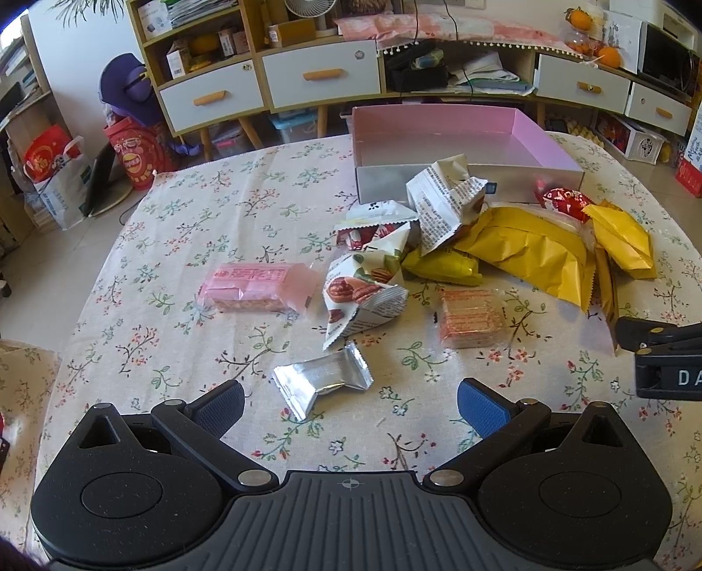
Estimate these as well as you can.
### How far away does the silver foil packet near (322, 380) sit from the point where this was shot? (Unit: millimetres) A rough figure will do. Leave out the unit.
198

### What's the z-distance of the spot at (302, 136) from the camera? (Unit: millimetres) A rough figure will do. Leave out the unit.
1089

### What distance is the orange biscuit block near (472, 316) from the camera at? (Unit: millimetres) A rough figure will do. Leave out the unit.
205

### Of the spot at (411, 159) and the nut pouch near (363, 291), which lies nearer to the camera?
nut pouch near (363, 291)

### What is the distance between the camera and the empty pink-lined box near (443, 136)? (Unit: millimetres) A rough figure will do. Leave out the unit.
420

